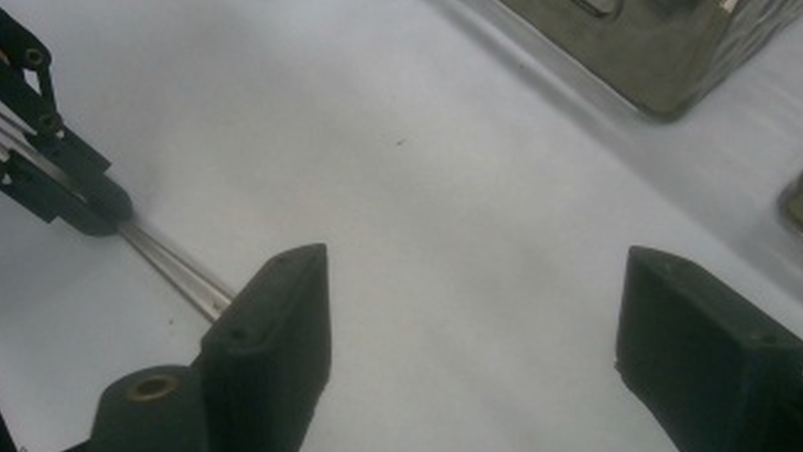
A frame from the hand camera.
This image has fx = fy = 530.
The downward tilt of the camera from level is 64°.
